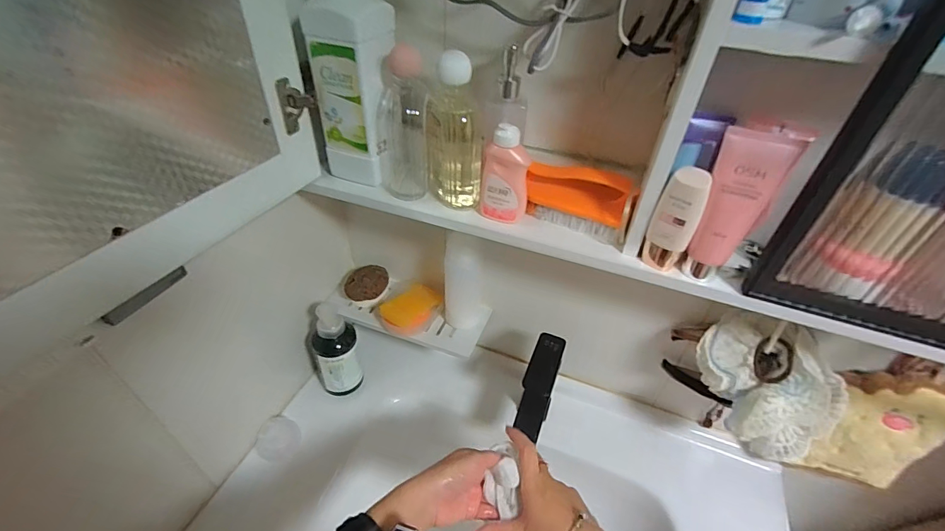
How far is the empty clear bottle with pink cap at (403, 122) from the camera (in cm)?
50.5
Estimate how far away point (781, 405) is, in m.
0.47
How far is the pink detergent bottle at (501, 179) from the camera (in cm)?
46.9
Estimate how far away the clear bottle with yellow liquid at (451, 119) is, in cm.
48.1
